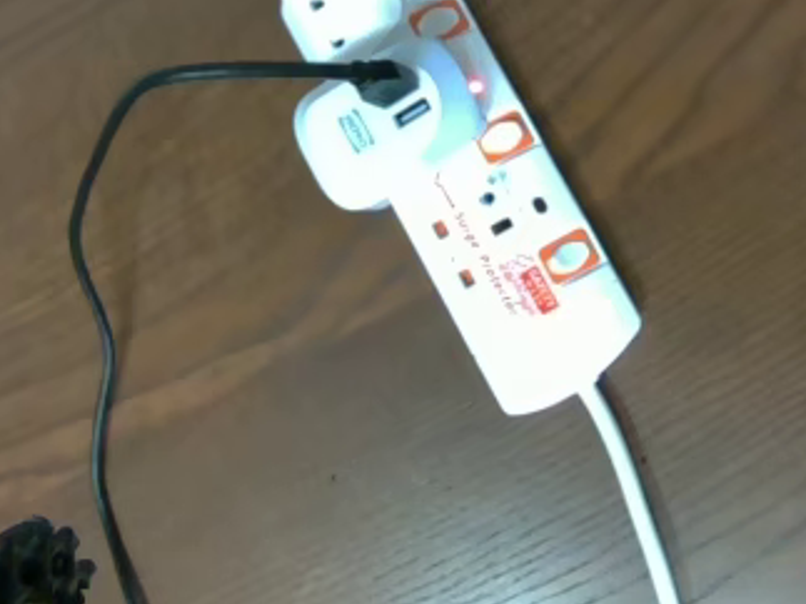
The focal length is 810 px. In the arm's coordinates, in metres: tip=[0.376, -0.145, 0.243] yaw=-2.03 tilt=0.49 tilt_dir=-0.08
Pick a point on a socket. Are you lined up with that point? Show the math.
Socket: pixel (462, 195)
Going straight down, the gripper lands at: (560, 371)
Error right in the image: about -0.039 m
Error up in the image: about 0.069 m
Image right, in the arm's axes = (cos(yaw), sin(yaw)) = (cos(-2.03), sin(-2.03)) = (-0.443, -0.896)
Image up, in the arm's axes = (-sin(yaw), cos(yaw)) = (0.896, -0.443)
Move = error right * image right + error up * image up = -0.039 * (-0.443, -0.896) + 0.069 * (0.896, -0.443) = (0.079, 0.004) m
New position = tip + move = (0.376, -0.145) + (0.079, 0.004) = (0.455, -0.141) m
Length of the move = sqrt(0.079^2 + 0.004^2) = 0.079 m
Lined up (within 0.02 m)? 0.079 >= 0.02, so no
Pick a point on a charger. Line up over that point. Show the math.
Charger: pixel (98, 320)
Going straight down, the gripper lands at: (560, 371)
Error right in the image: about -0.218 m
Error up in the image: about 0.015 m
Image right, in the arm's axes = (cos(yaw), sin(yaw)) = (cos(-2.03), sin(-2.03)) = (-0.443, -0.896)
Image up, in the arm's axes = (-sin(yaw), cos(yaw)) = (0.896, -0.443)
Move = error right * image right + error up * image up = -0.218 * (-0.443, -0.896) + 0.015 * (0.896, -0.443) = (0.110, 0.189) m
New position = tip + move = (0.376, -0.145) + (0.110, 0.189) = (0.486, 0.044) m
Length of the move = sqrt(0.110^2 + 0.189^2) = 0.219 m
Already lined up (within 0.02 m)? 0.219 >= 0.02, so no
